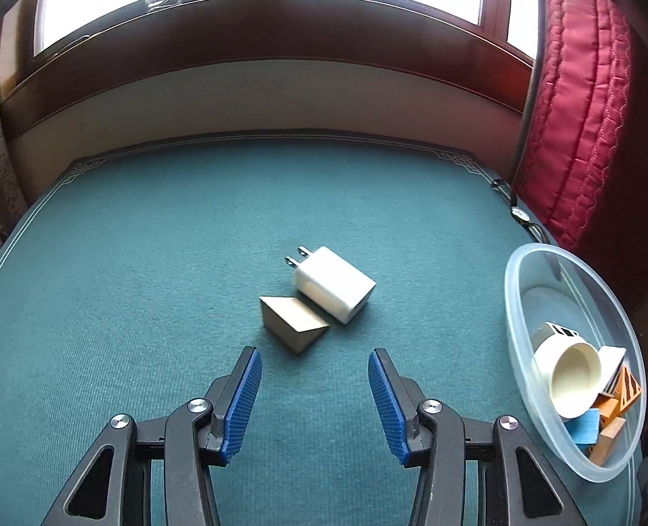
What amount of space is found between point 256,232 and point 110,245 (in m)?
0.14

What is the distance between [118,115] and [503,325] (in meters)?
0.57

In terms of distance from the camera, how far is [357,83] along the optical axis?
0.35m

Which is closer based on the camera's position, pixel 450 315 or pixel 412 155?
pixel 450 315

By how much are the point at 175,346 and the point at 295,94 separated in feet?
1.23

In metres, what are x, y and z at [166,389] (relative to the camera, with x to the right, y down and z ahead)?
(-0.088, 0.070, 0.122)

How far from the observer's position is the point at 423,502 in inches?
1.56

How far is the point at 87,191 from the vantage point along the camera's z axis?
0.25 metres

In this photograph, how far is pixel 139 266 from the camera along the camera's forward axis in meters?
0.18

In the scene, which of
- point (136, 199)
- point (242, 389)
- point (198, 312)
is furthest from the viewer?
point (136, 199)

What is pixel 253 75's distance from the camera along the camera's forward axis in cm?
32.1

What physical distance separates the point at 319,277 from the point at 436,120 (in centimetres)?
40.2

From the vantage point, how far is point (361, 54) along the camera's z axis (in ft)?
1.02

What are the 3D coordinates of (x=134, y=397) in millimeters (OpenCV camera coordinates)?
(-108, 75, 114)

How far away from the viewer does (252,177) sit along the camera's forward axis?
280 millimetres

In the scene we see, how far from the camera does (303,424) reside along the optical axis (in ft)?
0.40

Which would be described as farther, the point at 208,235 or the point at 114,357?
the point at 208,235

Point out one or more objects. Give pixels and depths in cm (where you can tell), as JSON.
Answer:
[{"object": "white plug charger", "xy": [335, 289], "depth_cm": 15.7}, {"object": "red quilted curtain", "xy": [578, 116]}, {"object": "clear plastic bowl", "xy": [521, 319]}, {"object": "cream cup", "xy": [572, 379]}, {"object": "tan wooden wedge", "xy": [293, 324], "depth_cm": 13.5}, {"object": "wristwatch", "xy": [521, 213], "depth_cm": 29.8}]
